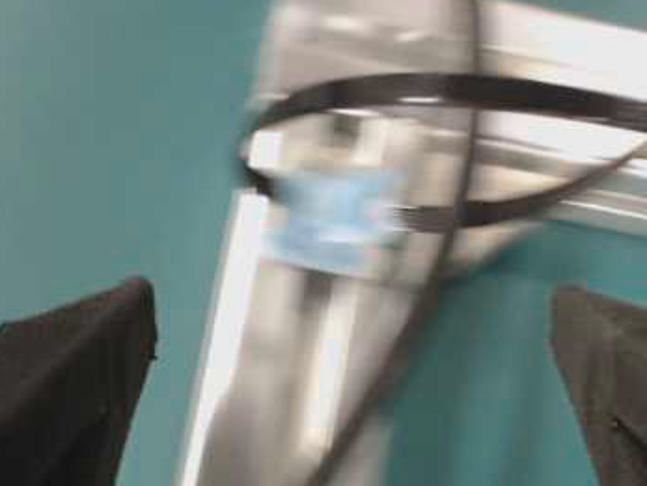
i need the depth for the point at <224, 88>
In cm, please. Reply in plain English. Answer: The point at <224, 88> lies at roughly 22.9 cm from the camera.
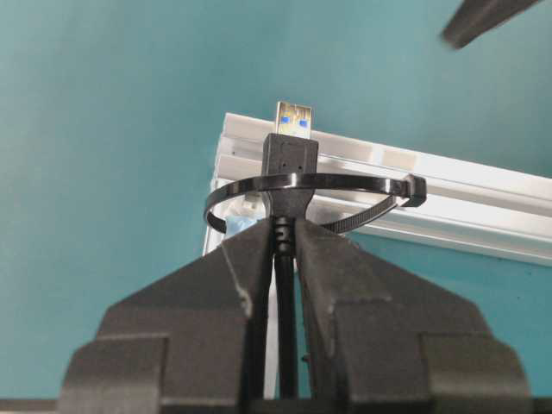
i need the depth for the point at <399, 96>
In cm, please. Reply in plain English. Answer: The point at <399, 96> lies at roughly 26.0 cm from the camera.
